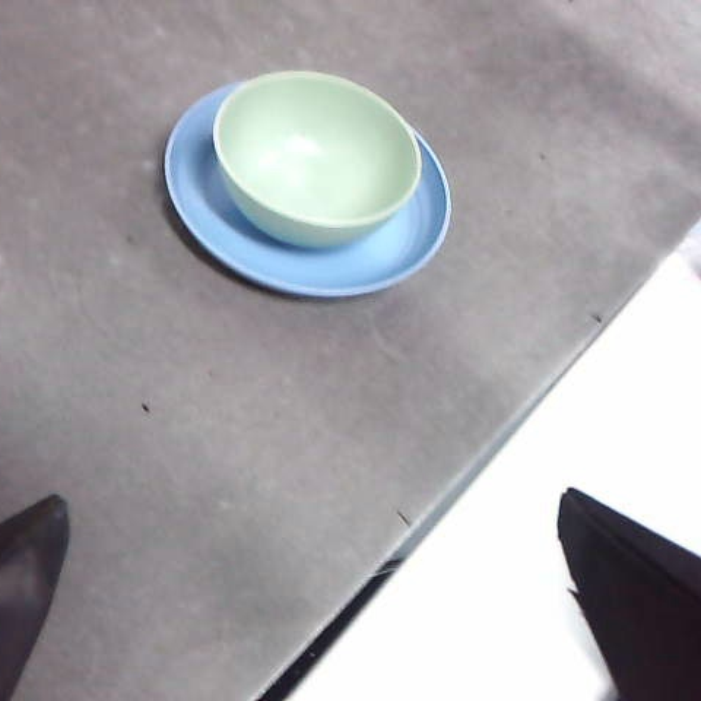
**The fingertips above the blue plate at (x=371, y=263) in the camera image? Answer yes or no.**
No.

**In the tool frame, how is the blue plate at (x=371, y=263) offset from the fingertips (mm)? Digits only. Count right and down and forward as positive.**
(37, 32, 342)

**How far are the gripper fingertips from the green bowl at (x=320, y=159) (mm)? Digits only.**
412

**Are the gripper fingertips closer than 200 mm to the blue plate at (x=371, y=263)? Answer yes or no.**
No.

